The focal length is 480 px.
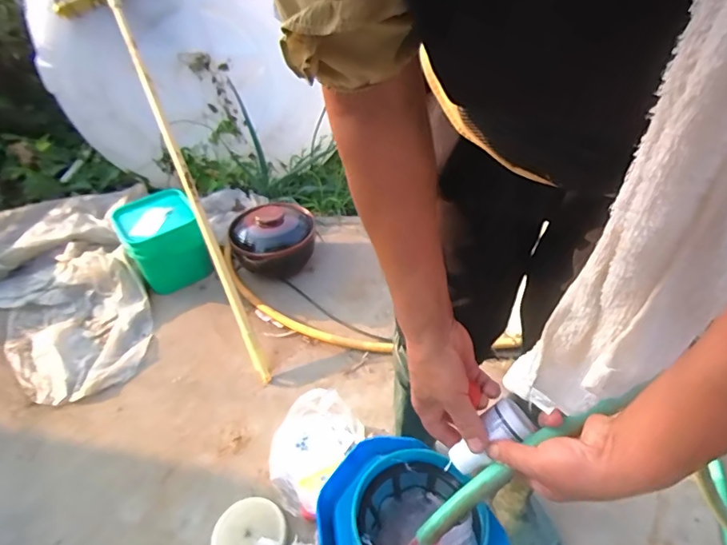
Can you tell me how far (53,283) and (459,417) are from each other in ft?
4.702

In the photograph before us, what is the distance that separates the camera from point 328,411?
1013 millimetres

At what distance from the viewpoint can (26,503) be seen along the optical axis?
0.956 metres

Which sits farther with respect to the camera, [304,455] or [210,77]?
[210,77]

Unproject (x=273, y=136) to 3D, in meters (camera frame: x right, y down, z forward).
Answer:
(-0.336, -0.512, 1.786)

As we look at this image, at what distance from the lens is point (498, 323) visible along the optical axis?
67.7 centimetres

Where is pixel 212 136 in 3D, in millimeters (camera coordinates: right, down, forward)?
(-541, -488, 1702)

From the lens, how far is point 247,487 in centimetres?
95.3

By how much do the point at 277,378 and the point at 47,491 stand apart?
50.9 centimetres

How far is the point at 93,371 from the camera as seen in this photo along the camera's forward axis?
117.9 cm

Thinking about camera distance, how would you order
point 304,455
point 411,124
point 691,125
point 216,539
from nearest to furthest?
point 691,125 < point 411,124 < point 216,539 < point 304,455

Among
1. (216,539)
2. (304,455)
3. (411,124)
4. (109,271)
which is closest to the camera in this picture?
(411,124)

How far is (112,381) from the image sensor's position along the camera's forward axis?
1.173 m

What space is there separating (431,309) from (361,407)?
725mm

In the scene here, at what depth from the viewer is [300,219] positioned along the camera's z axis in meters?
1.383

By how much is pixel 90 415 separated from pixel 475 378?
39.60 inches

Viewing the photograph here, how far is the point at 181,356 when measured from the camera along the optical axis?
1.235 m

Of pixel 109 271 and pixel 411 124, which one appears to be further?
pixel 109 271

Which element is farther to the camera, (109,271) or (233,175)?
(233,175)

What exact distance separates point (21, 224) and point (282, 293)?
3.056 ft

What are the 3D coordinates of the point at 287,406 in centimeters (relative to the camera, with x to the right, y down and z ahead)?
(-17.4, 30.6, 108.8)

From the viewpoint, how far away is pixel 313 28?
264 millimetres

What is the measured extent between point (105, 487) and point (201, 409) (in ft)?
0.774
